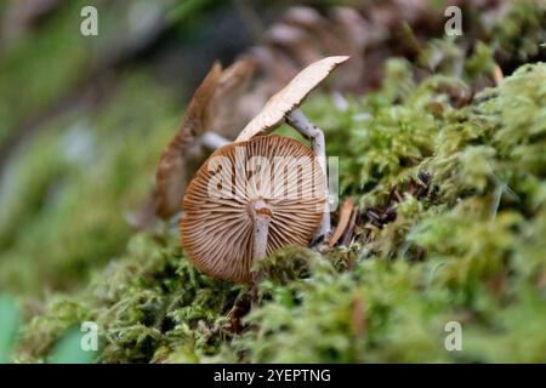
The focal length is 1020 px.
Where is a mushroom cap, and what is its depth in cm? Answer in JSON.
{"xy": [238, 193], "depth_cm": 17.8}
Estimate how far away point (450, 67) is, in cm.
22.6
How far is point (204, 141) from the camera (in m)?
0.215
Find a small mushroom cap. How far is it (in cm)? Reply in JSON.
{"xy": [197, 125], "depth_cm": 21.0}
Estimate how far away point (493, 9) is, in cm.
23.3
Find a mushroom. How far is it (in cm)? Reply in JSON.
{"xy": [296, 117], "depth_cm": 18.6}
